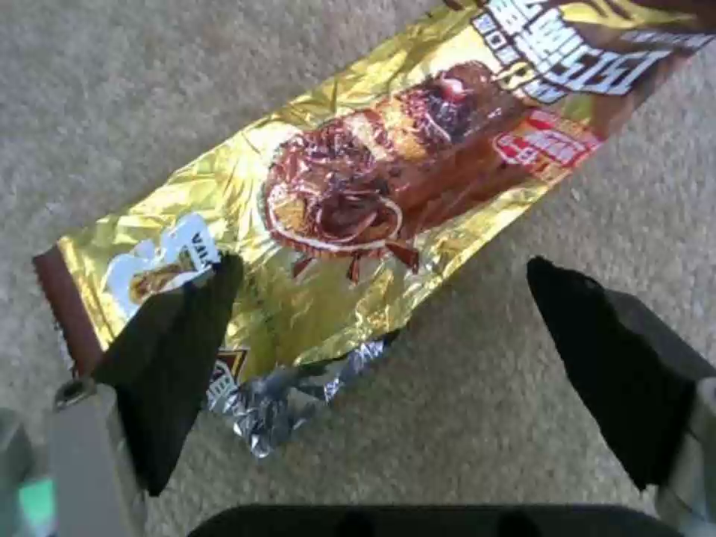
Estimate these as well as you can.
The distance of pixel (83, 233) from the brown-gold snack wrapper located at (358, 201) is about 92mm.
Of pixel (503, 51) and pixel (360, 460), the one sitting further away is pixel (503, 51).
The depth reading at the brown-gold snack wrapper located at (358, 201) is 123mm.
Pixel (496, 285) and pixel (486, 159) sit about 34mm from each other.
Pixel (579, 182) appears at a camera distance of 140mm.
